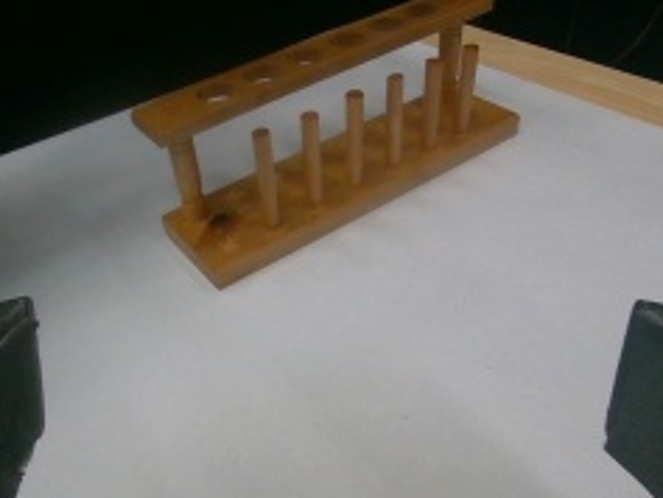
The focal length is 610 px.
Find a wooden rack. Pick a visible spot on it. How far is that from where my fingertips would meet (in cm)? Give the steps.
Where the fingertips would meet: at (310, 325), depth ≈ 11.2 cm
Wooden rack: at (239, 228), depth ≈ 35.1 cm
Forward = object depth - fingertip depth = 35.1 - 11.2 = 23.9 cm
Right of the fingertips ≈ -2.2 cm
Down from the fingertips ≈ -4.2 cm
Straight-line distance = √(forward² + right² + down²) = √(23.9² + (-2.2)² + (-4.2)²) = 24.4 cm
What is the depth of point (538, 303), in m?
0.30
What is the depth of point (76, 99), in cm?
56.2
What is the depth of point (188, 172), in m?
0.34
